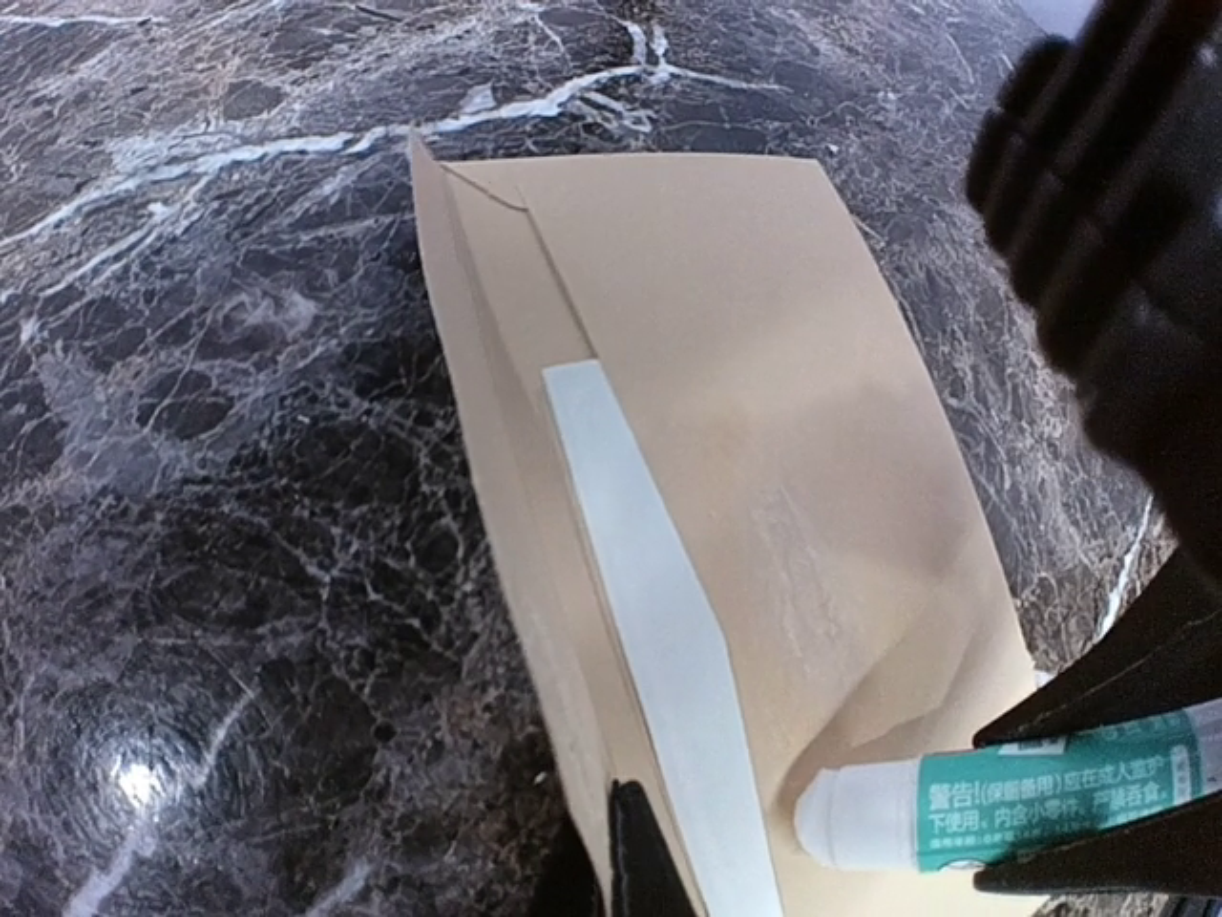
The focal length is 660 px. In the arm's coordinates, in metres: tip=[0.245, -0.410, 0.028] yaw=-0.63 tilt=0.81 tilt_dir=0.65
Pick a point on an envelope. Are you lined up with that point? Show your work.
Envelope: pixel (718, 287)
Where the gripper would land, going straight down: (587, 795)
Error right in the picture: about 0.032 m
Error up in the picture: about 0.107 m
Picture right, in the arm's axes = (cos(yaw), sin(yaw)) = (cos(-0.63), sin(-0.63)) = (0.808, -0.589)
Picture up, in the arm's axes = (-sin(yaw), cos(yaw)) = (0.589, 0.808)
Move = error right * picture right + error up * picture up = 0.032 * (0.808, -0.589) + 0.107 * (0.589, 0.808) = (0.089, 0.068) m
Goal = tip + move = (0.245, -0.410) + (0.089, 0.068) = (0.334, -0.342) m
Length of the move = sqrt(0.089^2 + 0.068^2) = 0.112 m
Lined up (within 0.02 m)? 0.112 >= 0.02, so no
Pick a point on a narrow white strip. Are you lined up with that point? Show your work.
Narrow white strip: pixel (663, 616)
Where the gripper would land, going straight down: (587, 795)
Error right in the picture: about 0.014 m
Error up in the picture: about 0.033 m
Picture right, in the arm's axes = (cos(yaw), sin(yaw)) = (cos(-0.63), sin(-0.63)) = (0.808, -0.589)
Picture up, in the arm's axes = (-sin(yaw), cos(yaw)) = (0.589, 0.808)
Move = error right * picture right + error up * picture up = 0.014 * (0.808, -0.589) + 0.033 * (0.589, 0.808) = (0.031, 0.018) m
Goal = tip + move = (0.245, -0.410) + (0.031, 0.018) = (0.276, -0.392) m
Length of the move = sqrt(0.031^2 + 0.018^2) = 0.036 m
Lined up (within 0.02 m)? 0.036 >= 0.02, so no
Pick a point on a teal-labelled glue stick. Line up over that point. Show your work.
Teal-labelled glue stick: pixel (969, 810)
Where the gripper would land, going straight down: (587, 795)
Error right in the picture: about 0.057 m
Error up in the picture: about -0.007 m
Picture right, in the arm's axes = (cos(yaw), sin(yaw)) = (cos(-0.63), sin(-0.63)) = (0.808, -0.589)
Picture up, in the arm's axes = (-sin(yaw), cos(yaw)) = (0.589, 0.808)
Move = error right * picture right + error up * picture up = 0.057 * (0.808, -0.589) + (-0.007) * (0.589, 0.808) = (0.042, -0.039) m
Goal = tip + move = (0.245, -0.410) + (0.042, -0.039) = (0.287, -0.449) m
Length of the move = sqrt(0.042^2 + (-0.039)^2) = 0.057 m
Already lined up (within 0.02 m)? 0.057 >= 0.02, so no
